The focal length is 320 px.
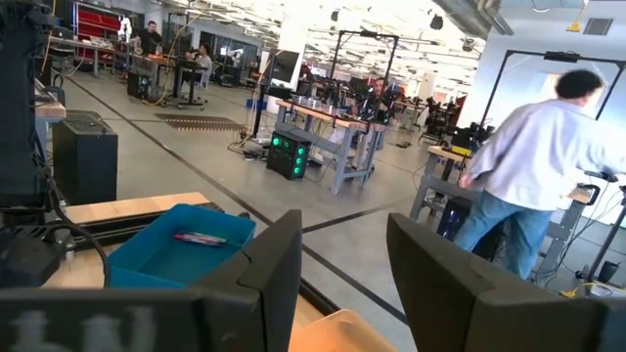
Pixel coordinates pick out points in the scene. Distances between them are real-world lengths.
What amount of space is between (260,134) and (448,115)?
3.068m

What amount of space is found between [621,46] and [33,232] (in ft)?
19.388

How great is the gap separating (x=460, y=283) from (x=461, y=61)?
232.67 inches

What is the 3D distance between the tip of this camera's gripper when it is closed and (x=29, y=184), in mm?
594

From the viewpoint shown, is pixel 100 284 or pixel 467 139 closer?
pixel 100 284

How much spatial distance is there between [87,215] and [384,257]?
7.280 ft

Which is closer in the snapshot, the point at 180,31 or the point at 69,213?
the point at 69,213

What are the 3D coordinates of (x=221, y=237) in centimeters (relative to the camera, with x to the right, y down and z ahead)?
(-20.5, 14.4, 71.8)

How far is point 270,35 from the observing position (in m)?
5.571

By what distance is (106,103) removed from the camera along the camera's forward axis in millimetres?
5070

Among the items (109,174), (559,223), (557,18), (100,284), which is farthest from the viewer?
(557,18)

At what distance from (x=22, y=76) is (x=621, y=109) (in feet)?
13.313

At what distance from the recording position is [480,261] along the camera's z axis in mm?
69

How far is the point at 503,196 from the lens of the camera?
5.827 ft

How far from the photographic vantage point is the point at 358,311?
1.866m

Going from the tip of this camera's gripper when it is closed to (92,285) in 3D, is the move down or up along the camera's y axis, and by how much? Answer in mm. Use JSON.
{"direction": "down", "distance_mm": 166}

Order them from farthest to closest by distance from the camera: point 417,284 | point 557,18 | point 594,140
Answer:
1. point 557,18
2. point 594,140
3. point 417,284

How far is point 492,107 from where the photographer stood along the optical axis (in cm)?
347.4

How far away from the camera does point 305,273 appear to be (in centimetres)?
211.1

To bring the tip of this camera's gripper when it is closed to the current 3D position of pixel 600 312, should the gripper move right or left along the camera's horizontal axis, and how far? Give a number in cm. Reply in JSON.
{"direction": "right", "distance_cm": 2.0}

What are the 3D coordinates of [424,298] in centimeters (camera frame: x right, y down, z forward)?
(2.7, 3.0, 7.5)

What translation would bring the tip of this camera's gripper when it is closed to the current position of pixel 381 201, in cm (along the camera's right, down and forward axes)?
(81.2, 30.9, 357.5)

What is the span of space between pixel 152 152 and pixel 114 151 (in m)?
1.467

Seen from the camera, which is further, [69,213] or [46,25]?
[69,213]

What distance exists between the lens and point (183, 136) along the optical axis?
4402 mm

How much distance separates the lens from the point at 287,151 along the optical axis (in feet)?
12.168

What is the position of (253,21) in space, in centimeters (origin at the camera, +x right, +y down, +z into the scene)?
(-99.6, -264.5, 543.4)
